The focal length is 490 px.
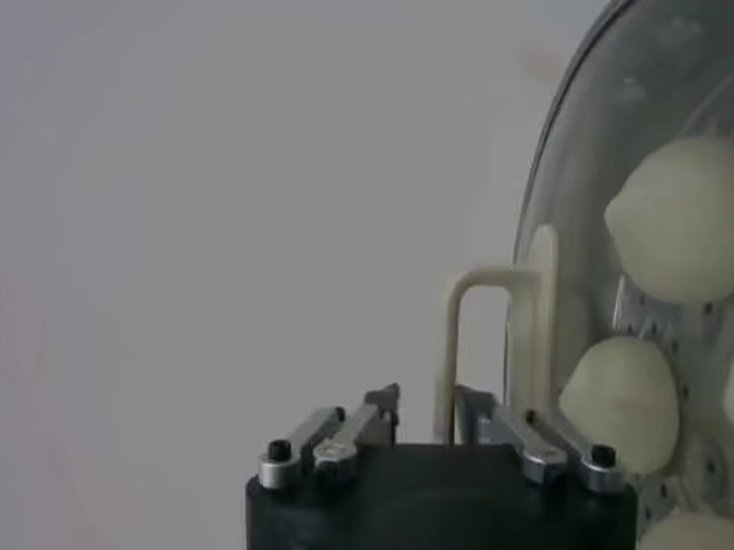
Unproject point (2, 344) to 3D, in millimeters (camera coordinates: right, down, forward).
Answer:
(-415, 80, 593)

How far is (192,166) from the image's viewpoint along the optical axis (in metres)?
0.599

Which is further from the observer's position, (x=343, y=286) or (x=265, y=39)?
(x=265, y=39)

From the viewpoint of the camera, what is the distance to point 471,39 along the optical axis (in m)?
0.588

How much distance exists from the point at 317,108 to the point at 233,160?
0.116 m

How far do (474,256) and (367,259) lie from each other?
0.401 ft

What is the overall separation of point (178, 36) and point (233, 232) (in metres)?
0.255

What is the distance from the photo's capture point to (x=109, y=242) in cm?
59.7

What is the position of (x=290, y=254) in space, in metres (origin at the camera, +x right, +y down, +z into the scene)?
(-0.086, -0.023, 0.574)

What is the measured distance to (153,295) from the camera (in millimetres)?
584

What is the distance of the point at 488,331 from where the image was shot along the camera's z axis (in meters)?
0.541

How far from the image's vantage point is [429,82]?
1.920 ft

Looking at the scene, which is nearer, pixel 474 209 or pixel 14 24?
pixel 474 209

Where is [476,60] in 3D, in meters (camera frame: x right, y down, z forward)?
(0.131, -0.256, 0.583)

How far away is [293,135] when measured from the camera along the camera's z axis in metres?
0.593

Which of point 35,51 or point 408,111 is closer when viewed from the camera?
point 408,111

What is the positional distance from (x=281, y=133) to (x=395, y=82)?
14.8 cm

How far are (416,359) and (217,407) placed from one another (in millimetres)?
227

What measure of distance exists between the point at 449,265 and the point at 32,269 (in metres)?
0.483

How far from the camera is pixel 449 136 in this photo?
0.574 m

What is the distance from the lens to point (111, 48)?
0.626 metres
